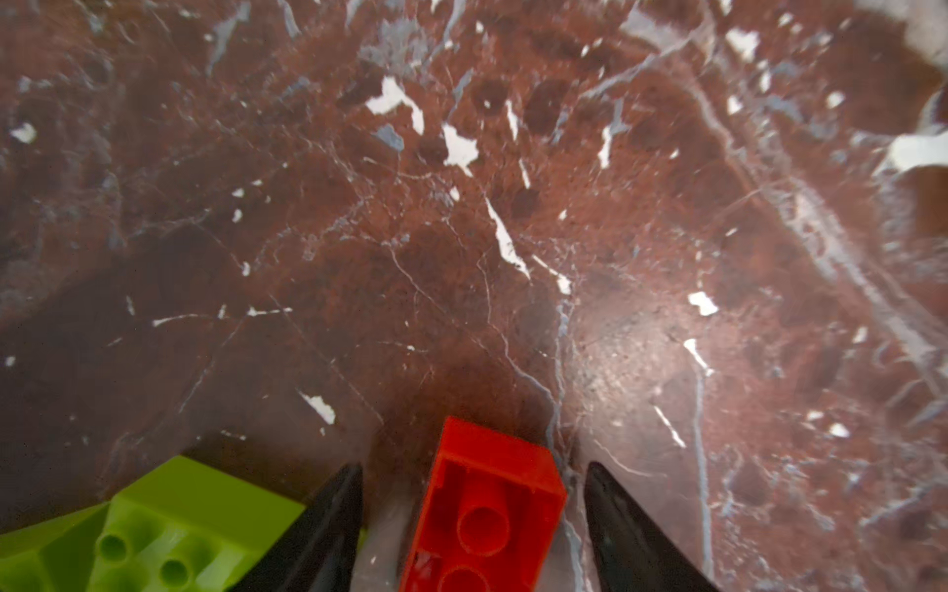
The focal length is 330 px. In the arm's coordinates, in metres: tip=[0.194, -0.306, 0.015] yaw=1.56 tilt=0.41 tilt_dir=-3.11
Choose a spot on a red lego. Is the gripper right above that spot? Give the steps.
Red lego: pixel (495, 498)
Spot straight below the gripper: (469, 486)
Error right in the picture ≈ 0.007 m
Error up in the picture ≈ 0.003 m
Picture right, in the arm's axes = (cos(yaw), sin(yaw)) = (cos(1.56), sin(1.56)) = (0.011, 1.000)
Picture up, in the arm's axes = (-sin(yaw), cos(yaw)) = (-1.000, 0.011)
Move = error right × picture right + error up × picture up = 0.007 × (0.011, 1.000) + 0.003 × (-1.000, 0.011) = (-0.003, 0.007) m
New position = tip + move = (0.194, -0.306) + (-0.003, 0.007) = (0.191, -0.299) m
Length of the move = √((-0.003)² + 0.007²) = 0.008 m
Lined up (within 0.02 m)? 0.008 < 0.02, so yes
